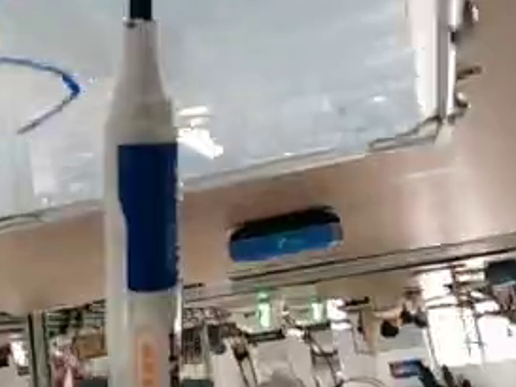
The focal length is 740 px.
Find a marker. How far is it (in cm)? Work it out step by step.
Location: (138, 134)
Edge pixels: (108, 302), (177, 301)
Size in pixels = √((177 - 108)² + (302 - 301)²) = 69 px
Physical size ≈ 1.3 cm
Distance from the camera = focal length × physical size / size in pixels = 740 × 1.3 / 69 = 13.9 cm
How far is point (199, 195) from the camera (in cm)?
51.7
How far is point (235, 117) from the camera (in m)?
0.323
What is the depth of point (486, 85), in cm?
35.1
